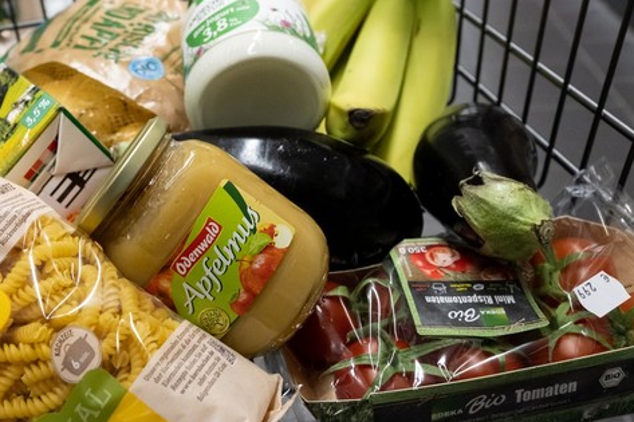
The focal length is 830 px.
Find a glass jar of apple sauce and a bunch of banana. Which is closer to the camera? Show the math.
Glass jar of apple sauce: pixel (209, 239), depth: about 34.4 cm
Bunch of banana: pixel (386, 38), depth: about 53.9 cm
Compare the depths: 34.4 < 53.9
Closer: glass jar of apple sauce
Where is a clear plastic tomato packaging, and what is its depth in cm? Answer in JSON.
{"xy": [508, 335], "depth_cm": 36.3}
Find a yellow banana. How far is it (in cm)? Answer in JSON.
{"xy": [424, 68], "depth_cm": 54.6}
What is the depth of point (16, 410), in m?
0.309
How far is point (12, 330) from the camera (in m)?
0.315
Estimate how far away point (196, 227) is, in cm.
34.6
